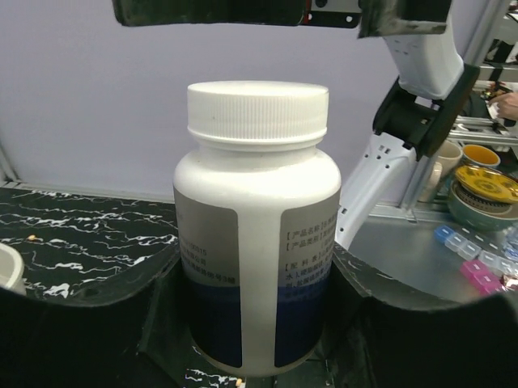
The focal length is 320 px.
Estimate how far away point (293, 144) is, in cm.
7.6
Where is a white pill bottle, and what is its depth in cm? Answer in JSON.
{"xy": [257, 187], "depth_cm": 7.6}
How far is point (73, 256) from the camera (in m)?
0.61
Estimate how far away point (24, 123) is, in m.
0.73
